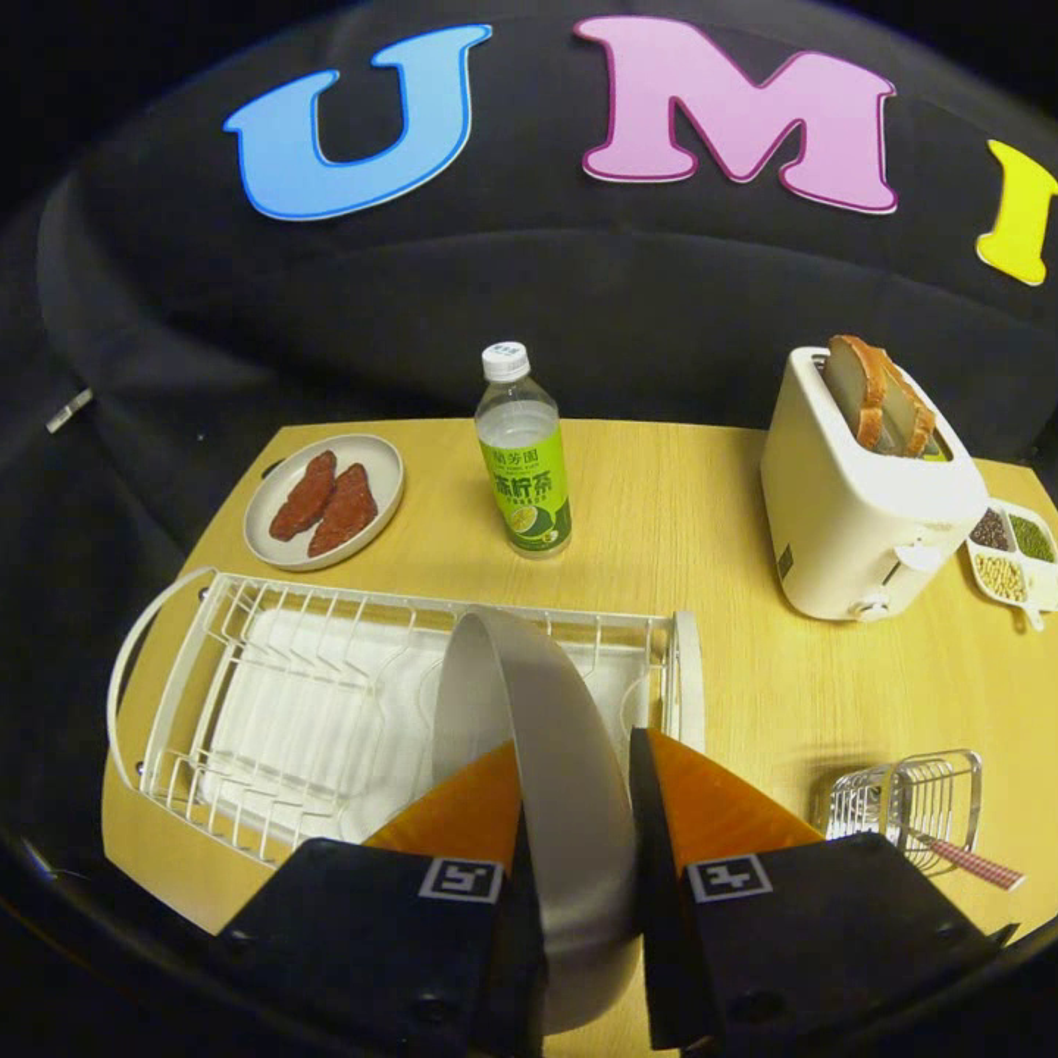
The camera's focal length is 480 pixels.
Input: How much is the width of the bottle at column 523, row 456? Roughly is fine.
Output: 6 cm
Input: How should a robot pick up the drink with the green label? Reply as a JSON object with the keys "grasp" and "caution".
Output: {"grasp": "Close the fingers around the sides of the body, keeping it upright", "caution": "Squeeze gently so the plastic does not crumple, and avoid knocking it over"}
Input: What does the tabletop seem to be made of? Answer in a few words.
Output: Light-coloured wood or wood laminate
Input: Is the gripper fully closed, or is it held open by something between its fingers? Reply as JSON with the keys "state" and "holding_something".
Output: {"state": "partly open, closed around an object", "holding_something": true}
